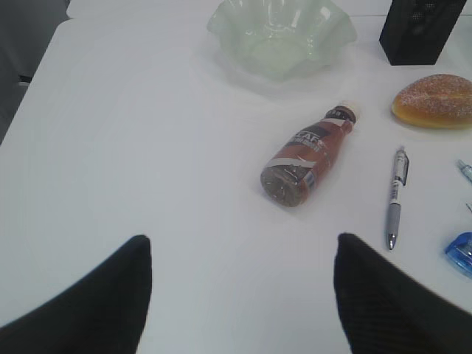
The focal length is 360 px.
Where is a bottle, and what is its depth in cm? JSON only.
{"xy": [293, 172], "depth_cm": 37.3}
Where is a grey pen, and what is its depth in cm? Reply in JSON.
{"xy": [402, 162], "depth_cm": 44.3}
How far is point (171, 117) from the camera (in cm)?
49.8
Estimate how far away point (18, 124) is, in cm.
49.0
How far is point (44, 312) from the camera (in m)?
0.075
